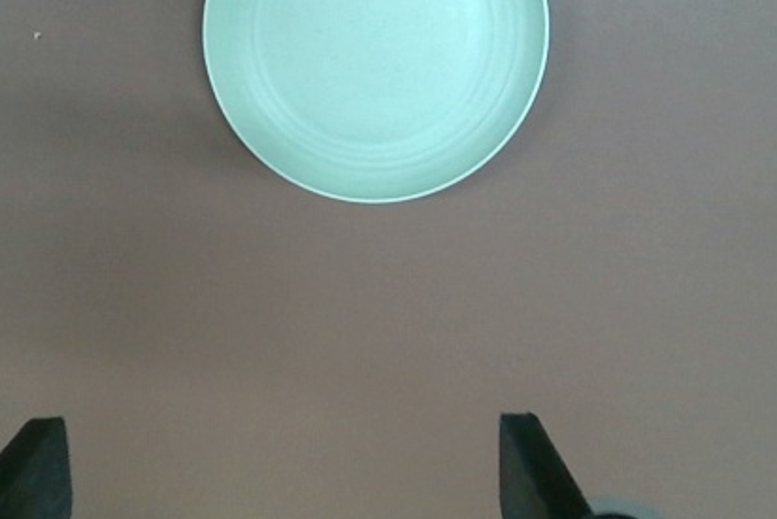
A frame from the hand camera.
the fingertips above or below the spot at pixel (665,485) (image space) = above
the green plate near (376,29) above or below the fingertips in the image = above
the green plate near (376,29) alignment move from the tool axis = right: 2in and up: 4in
